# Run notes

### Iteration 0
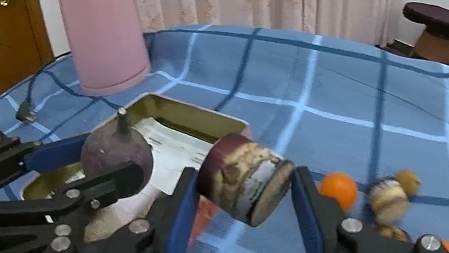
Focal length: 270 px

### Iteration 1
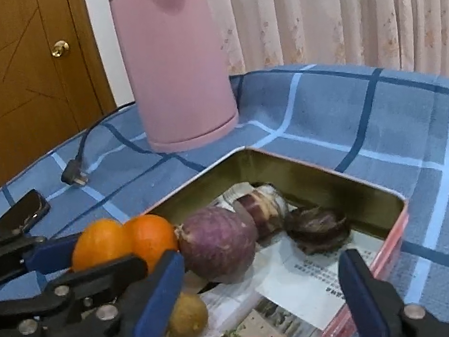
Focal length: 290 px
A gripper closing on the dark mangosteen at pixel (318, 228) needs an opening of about 4 centimetres.
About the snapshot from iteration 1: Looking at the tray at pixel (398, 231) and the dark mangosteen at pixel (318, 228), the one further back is the dark mangosteen.
